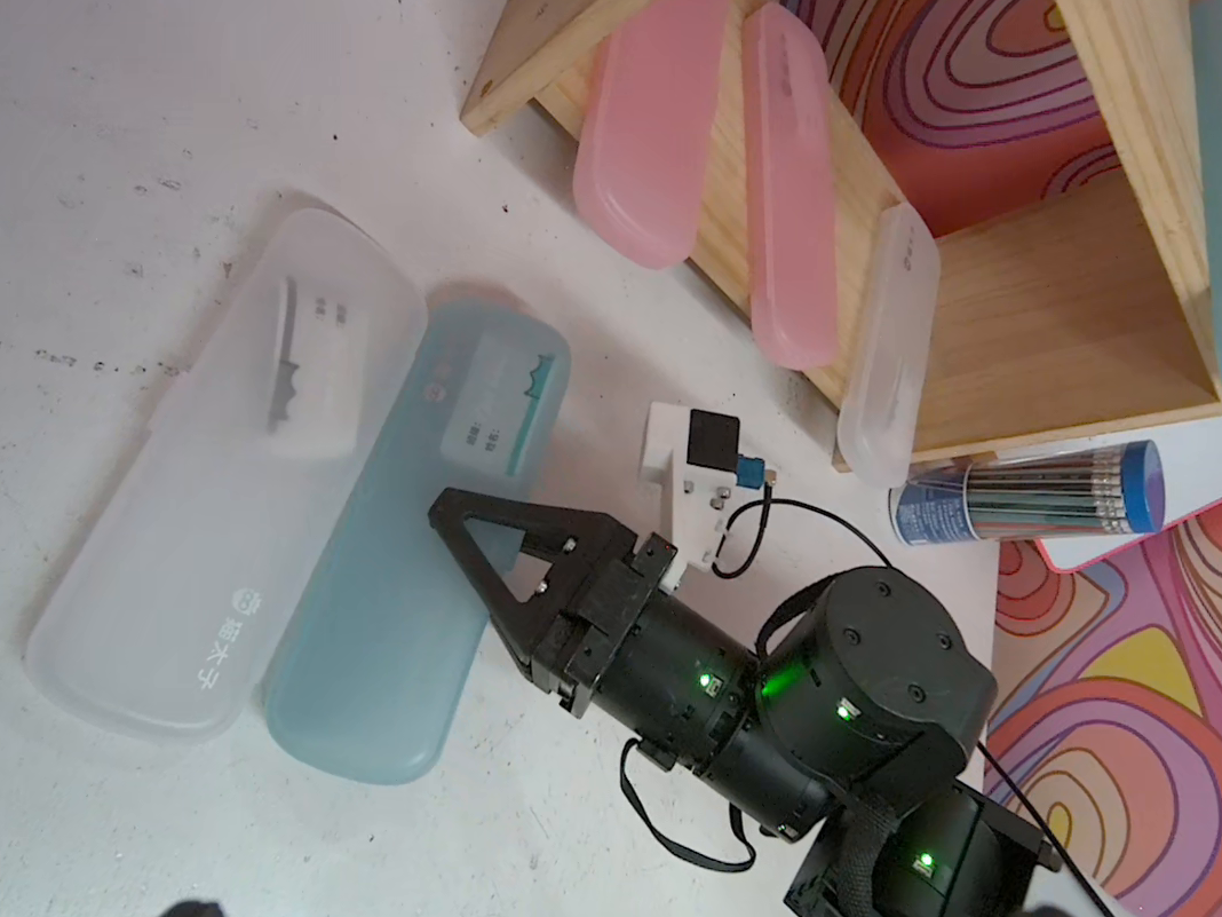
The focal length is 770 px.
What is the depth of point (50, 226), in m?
0.285
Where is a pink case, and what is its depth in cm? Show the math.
Position in the image: (782, 53)
Endpoints: (784, 8), (796, 369)
Size in pixels = √((796 − 784)² + (369 − 8)²) = 361 px
Real size ≈ 22.2 cm
Distance = focal length × real size / size in pixels = 770 × 22.2 / 361 = 47.4 cm
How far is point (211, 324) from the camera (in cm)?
31.9
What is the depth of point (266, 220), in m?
0.339
